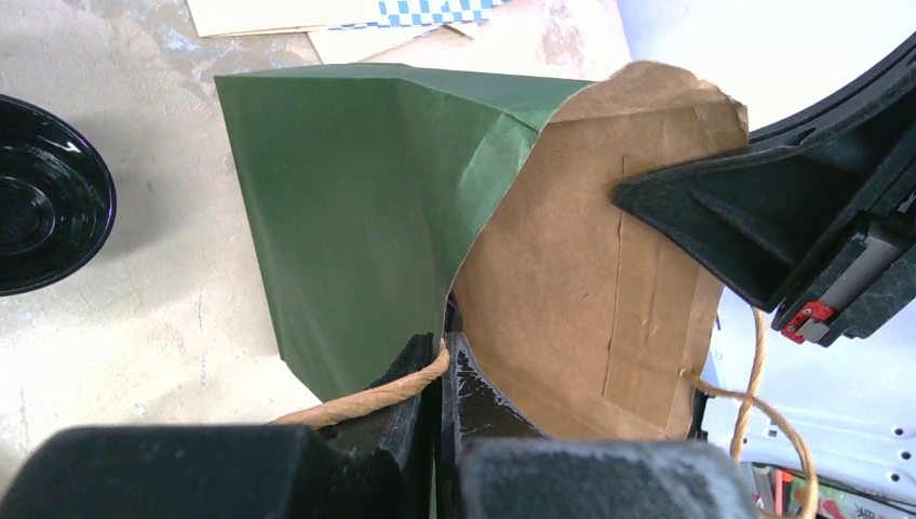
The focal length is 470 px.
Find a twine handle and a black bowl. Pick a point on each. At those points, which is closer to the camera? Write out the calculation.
Twine handle: at (358, 403), depth ~ 8.4 cm
Black bowl: at (43, 207), depth ~ 27.6 cm
Depths: 8.4 < 27.6
Answer: twine handle
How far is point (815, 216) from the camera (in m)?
0.160
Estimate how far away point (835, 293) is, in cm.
15.2
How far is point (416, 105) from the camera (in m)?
0.128
